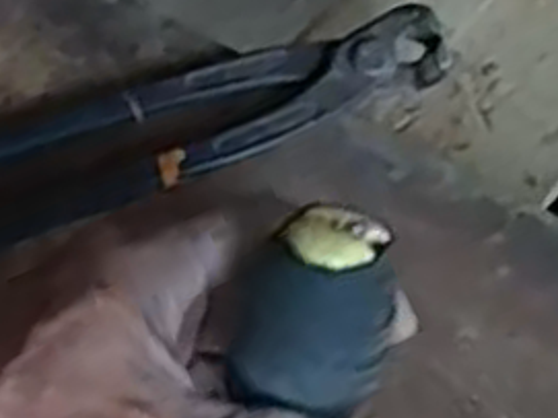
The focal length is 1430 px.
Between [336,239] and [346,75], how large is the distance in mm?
138

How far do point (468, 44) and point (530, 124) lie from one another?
0.126ft

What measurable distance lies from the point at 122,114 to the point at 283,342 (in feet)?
0.462

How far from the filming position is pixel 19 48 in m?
0.489

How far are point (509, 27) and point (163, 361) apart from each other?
9.25 inches

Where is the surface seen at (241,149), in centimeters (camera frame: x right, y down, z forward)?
(-1.2, -2.0, 47.1)

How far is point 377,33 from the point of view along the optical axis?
0.486m

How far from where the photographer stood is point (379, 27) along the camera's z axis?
487mm

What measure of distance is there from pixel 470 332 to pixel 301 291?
11.1 cm

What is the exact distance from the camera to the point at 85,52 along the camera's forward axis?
1.614ft

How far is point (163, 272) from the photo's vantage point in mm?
369

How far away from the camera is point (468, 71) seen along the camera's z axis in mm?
528

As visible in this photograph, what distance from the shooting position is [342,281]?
1.185ft

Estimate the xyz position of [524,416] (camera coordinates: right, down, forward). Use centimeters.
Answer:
(7.3, 6.2, 44.6)

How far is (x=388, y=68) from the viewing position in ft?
1.589

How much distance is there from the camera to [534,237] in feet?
1.561

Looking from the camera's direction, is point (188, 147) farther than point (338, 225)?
Yes

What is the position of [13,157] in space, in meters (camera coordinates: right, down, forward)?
(-0.087, -0.017, 0.464)

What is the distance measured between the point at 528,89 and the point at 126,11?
0.483 feet
